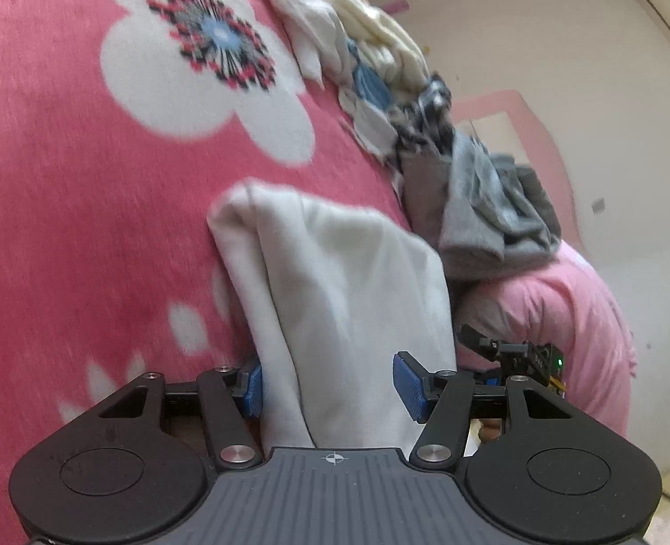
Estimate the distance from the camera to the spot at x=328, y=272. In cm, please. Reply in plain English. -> It's 16.9 cm away.
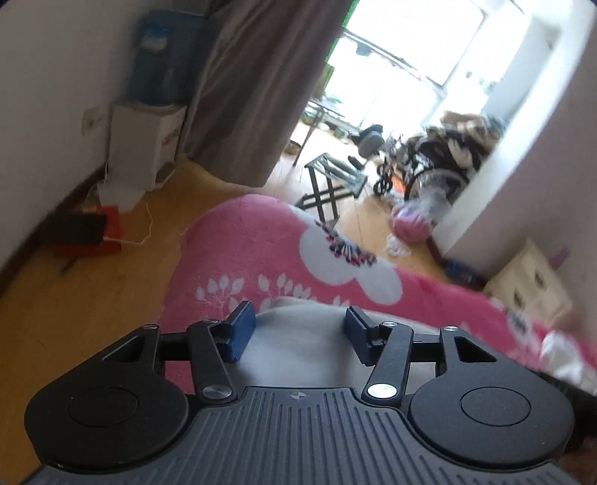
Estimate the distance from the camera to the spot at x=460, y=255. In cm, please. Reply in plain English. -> It's 159.2 cm away.
